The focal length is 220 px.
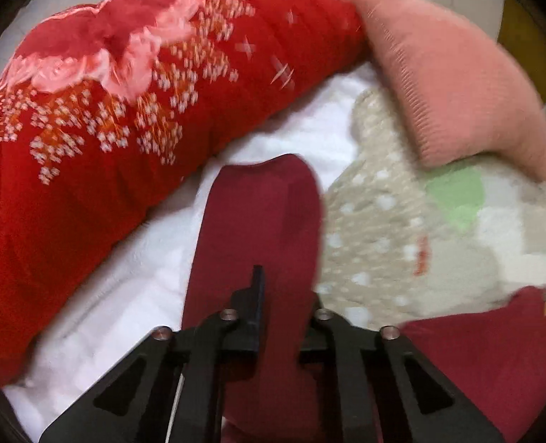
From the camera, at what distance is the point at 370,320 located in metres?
0.121

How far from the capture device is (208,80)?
12.8cm

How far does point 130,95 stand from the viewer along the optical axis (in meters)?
0.096

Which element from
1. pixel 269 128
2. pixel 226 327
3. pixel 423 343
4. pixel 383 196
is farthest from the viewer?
pixel 269 128

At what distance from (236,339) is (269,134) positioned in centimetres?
18.1

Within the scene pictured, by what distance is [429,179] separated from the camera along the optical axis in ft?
0.551

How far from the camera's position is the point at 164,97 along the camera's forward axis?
11.2 centimetres

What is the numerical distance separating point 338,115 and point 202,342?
25.3 centimetres

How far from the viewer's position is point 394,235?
150 mm

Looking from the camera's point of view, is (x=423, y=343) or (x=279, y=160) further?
(x=279, y=160)

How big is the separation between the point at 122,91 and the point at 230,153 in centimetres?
11.5

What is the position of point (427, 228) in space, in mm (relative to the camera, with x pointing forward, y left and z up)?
(152, -131, -6)

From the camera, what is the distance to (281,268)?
123mm

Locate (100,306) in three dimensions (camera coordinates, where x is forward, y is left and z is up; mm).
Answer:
(129, 143, -71)

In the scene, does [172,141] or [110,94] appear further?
[172,141]

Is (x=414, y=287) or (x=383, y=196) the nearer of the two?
(x=414, y=287)

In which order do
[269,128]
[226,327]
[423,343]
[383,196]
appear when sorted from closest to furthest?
[226,327] < [423,343] < [383,196] < [269,128]

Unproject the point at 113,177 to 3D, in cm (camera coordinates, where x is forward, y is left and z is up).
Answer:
(10.6, 9.8, 2.7)

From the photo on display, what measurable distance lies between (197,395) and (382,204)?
174 mm

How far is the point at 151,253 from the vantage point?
149mm

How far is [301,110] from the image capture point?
23.7cm

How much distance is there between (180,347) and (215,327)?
17 mm

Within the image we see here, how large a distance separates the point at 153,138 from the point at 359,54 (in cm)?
35.2
